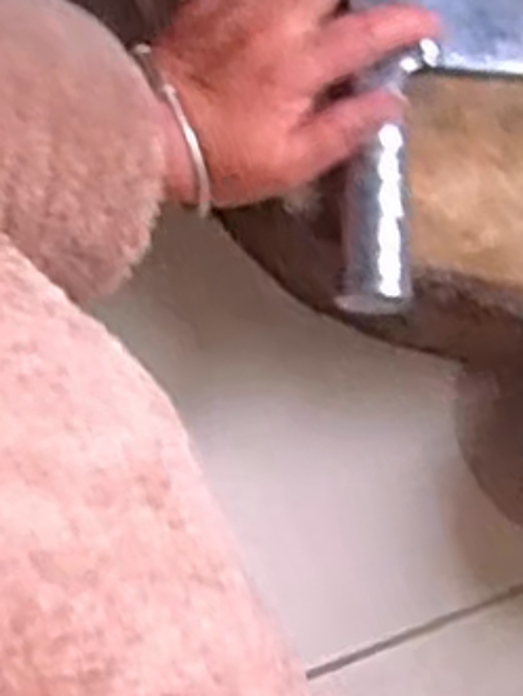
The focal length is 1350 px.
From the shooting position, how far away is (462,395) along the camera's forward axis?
693 mm

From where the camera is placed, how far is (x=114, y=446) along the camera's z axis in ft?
1.081

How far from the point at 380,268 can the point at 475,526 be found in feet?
0.623

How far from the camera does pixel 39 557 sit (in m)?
0.285

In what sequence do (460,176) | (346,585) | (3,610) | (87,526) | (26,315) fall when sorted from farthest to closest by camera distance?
(346,585) > (460,176) > (26,315) > (87,526) > (3,610)

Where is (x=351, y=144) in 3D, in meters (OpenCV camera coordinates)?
(0.037, -0.084, 0.554)

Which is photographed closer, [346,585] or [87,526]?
[87,526]

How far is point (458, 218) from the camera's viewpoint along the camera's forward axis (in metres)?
0.577

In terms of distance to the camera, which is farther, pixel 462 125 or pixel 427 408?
pixel 427 408

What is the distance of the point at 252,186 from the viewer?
56.3 centimetres

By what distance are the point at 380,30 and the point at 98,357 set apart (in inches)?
10.28

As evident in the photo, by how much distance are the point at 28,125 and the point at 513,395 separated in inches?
12.69

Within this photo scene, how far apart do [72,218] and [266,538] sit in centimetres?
25.3

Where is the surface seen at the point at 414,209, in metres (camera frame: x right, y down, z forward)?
(0.064, -0.058, 0.568)

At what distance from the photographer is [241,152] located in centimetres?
55.0

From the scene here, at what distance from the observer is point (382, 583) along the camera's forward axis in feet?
2.216

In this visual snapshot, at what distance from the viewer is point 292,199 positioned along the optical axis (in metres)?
0.572

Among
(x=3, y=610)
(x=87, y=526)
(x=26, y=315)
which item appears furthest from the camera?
(x=26, y=315)

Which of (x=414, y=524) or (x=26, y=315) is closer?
(x=26, y=315)

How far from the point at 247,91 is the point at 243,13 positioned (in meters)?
0.034

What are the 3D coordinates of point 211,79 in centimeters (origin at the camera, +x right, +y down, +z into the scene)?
(-2.0, -11.0, 54.8)

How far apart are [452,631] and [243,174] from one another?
10.09 inches

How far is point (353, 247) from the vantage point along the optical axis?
55.1cm
